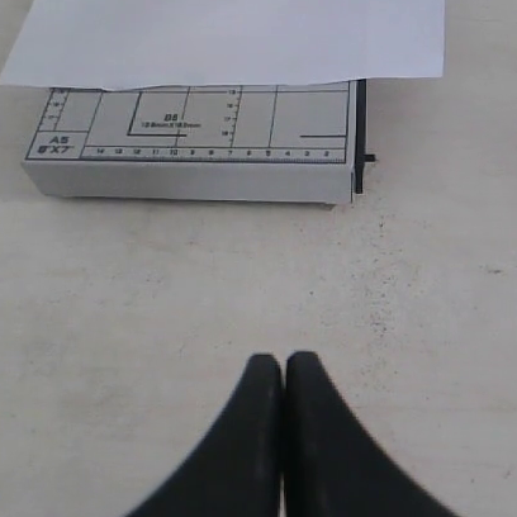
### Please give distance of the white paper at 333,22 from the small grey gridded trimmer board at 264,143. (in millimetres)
The distance is about 97mm.

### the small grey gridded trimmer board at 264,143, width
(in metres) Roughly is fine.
I'd put it at 0.06m.

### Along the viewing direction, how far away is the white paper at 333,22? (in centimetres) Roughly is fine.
37cm.

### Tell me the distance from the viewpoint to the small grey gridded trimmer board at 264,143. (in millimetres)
Maybe 325mm.

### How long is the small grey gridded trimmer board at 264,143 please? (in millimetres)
About 178mm.

